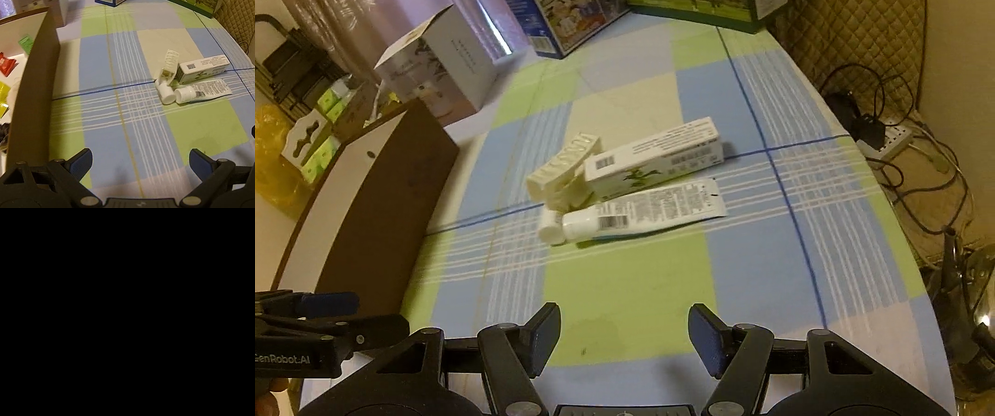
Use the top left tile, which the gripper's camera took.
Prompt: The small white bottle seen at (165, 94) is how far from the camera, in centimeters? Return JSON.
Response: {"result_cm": 29.7}

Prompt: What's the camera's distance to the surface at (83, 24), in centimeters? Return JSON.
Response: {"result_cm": 44.4}

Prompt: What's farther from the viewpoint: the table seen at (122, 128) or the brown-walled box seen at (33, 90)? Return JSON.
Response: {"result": "table"}

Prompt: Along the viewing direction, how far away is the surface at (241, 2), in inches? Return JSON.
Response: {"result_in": 23.3}

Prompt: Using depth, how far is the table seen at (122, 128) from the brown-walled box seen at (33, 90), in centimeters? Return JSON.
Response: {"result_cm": 15.4}

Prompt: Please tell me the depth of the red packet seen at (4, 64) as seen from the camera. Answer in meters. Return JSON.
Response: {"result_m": 0.341}

